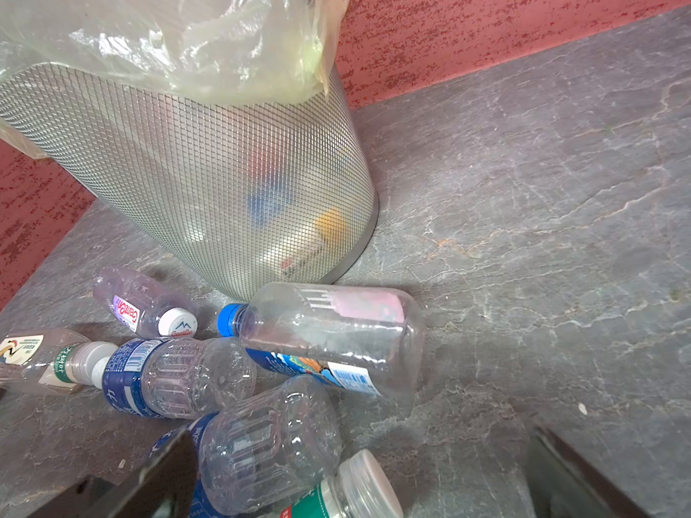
Input: Check the distance from my fingertips to the bottle at 150,307. In cm, please. Digits only.
Output: 32.2
